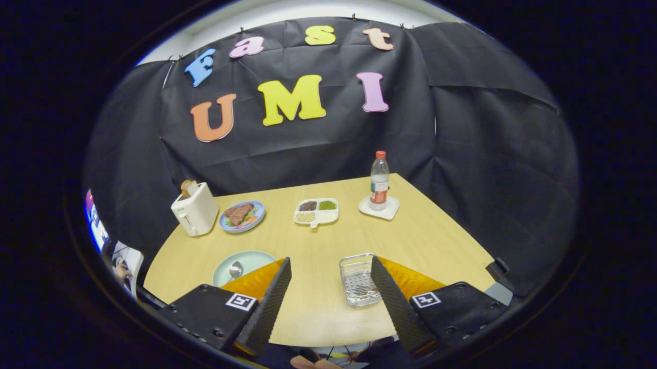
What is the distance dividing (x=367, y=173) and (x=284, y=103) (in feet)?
2.255

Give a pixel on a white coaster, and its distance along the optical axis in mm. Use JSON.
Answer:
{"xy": [380, 208], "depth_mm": 554}

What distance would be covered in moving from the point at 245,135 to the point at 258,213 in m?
0.543

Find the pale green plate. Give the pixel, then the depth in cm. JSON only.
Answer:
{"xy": [252, 260], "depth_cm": 37.7}

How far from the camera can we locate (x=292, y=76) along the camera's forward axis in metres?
0.730

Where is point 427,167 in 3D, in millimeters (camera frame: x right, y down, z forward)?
(647, -133, 950)

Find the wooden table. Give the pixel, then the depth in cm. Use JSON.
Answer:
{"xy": [412, 236], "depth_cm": 42.0}

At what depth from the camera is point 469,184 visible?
677mm

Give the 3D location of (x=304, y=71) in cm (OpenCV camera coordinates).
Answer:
(-14.1, -74.3, 72.6)

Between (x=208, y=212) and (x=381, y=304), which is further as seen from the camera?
(x=208, y=212)

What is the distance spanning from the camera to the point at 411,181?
1.008 metres

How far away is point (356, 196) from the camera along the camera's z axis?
68.1cm

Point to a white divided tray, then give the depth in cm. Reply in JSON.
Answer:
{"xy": [316, 211], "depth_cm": 58.2}

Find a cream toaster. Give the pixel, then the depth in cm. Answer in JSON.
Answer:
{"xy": [195, 210], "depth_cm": 43.6}

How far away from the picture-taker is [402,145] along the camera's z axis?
0.927m

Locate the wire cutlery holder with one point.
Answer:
[357,280]

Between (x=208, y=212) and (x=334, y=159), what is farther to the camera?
(x=334, y=159)

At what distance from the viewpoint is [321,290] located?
292 mm

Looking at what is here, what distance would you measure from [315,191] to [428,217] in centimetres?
50.3

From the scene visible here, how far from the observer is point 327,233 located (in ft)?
1.599

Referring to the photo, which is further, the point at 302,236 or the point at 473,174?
the point at 473,174

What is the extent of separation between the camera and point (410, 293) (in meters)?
0.072

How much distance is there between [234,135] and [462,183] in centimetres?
134.1
